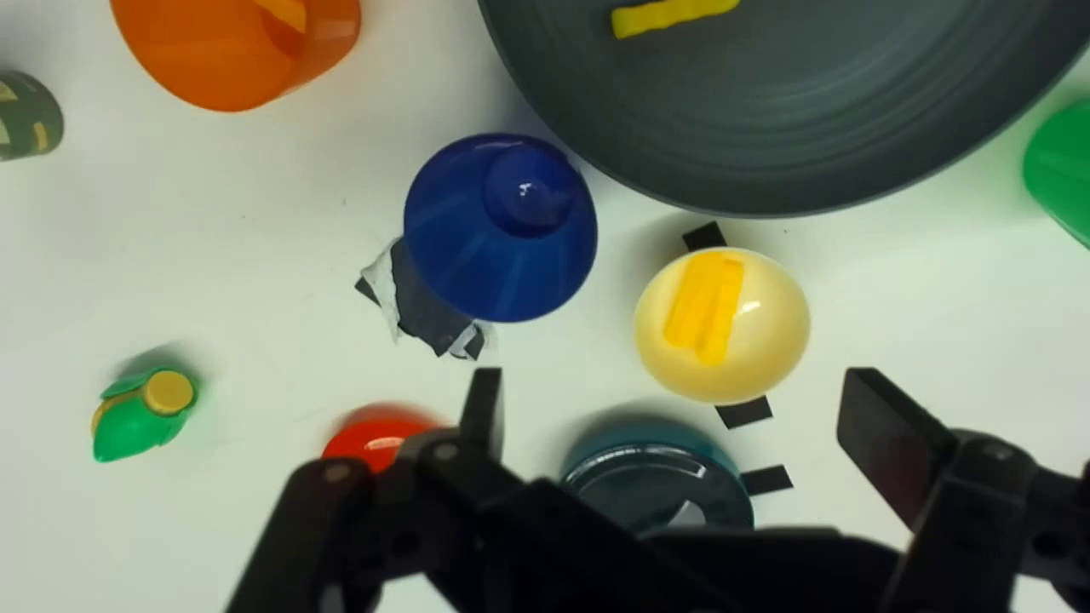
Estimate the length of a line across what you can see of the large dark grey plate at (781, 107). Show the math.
Physical span ≈ 19.5 cm
Opposite edges: (534, 108), (1026, 108)
Span in pixels = 1026 - 534 = 492 px
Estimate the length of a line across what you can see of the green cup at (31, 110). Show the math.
Physical span ≈ 4.0 cm
Opposite edges: (31, 77), (31, 155)
Span in pixels = 155 - 77 = 78 px
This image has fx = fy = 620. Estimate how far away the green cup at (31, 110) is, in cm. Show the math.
Depth = focal length · physical span / span in pixels = 620 · 4.0 / 78 = 31.8 cm
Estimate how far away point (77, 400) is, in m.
0.413
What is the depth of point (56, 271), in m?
0.375
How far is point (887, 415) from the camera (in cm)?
13.6
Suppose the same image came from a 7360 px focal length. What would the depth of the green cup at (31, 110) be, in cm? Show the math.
Depth = focal length · physical span / span in pixels = 7360 · 4.0 / 78 = 377.4 cm
